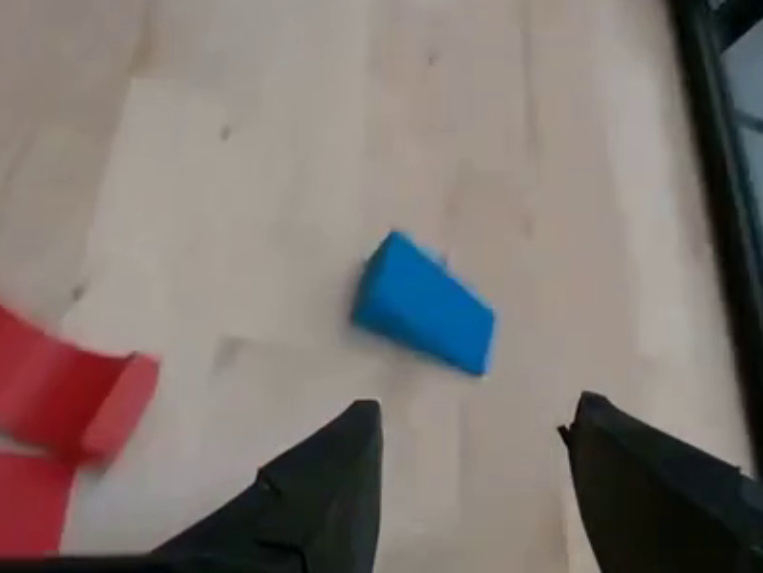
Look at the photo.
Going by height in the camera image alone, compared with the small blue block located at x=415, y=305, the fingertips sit lower.
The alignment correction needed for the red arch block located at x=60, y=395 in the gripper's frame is 4.3 in left and 1.0 in down.
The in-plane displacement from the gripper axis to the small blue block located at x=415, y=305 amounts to 0.5 in left and 0.8 in down.
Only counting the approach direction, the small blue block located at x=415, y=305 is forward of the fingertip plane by 4.6 in.
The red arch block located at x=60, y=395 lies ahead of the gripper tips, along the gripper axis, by 2.3 in.
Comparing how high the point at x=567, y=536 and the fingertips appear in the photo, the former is lower.
